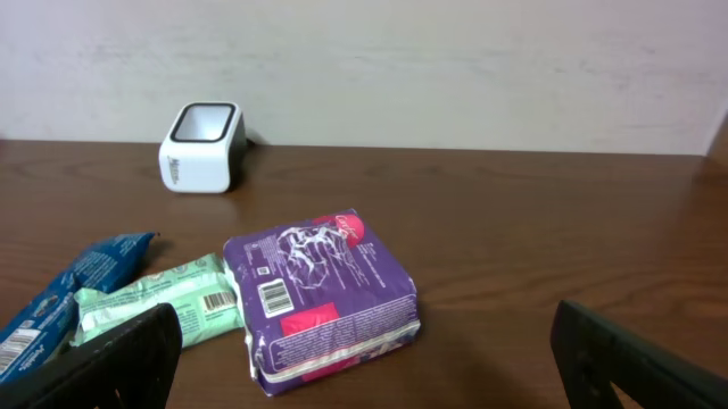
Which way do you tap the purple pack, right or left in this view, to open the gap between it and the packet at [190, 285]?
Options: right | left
right
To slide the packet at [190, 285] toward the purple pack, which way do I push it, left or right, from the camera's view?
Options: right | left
right
